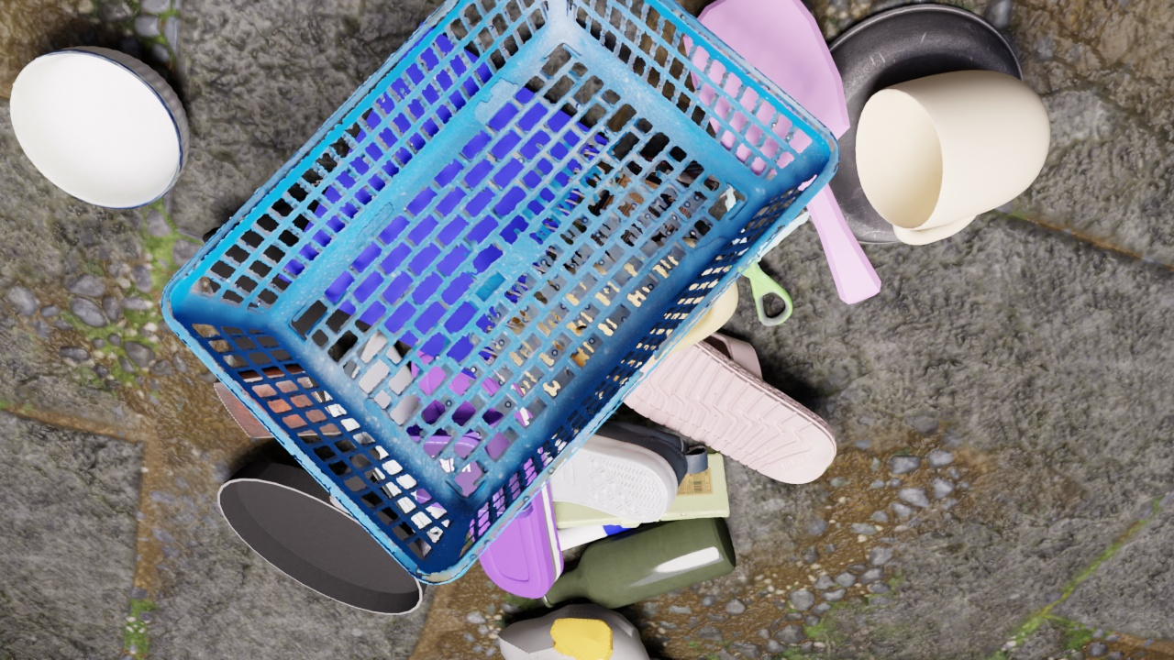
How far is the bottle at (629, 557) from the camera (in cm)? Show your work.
Edges: (544, 596), (731, 540)
True span across the view ≈ 20.5 cm
Span in the image = √((731 - 544)² + (596 - 540)²) = 195 px
Focal length ≈ 840 px
Distance from the camera = focal length × true span / span in the image = 840 × 20.5 / 195 = 88.3 cm
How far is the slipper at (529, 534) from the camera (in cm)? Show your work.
Edges: (461, 374), (537, 597)
True span across the view ≈ 20.6 cm
Span in the image = √((537 - 461)² + (597 - 374)²) = 236 px
Distance from the camera = focal length × true span / span in the image = 840 × 20.6 / 236 = 73.3 cm
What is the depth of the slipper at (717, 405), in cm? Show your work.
Edges: (655, 368), (833, 458)
True span across the view ≈ 18.0 cm
Span in the image = √((833 - 655)² + (458 - 368)²) = 199 px
Distance from the camera = focal length × true span / span in the image = 840 × 18.0 / 199 = 76.0 cm
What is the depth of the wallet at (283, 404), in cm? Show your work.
Edges: (213, 384), (340, 431)
True span across the view ≈ 12.4 cm
Span in the image = √((340 - 213)² + (431 - 384)²) = 135 px
Distance from the camera = focal length × true span / span in the image = 840 × 12.4 / 135 = 77.2 cm
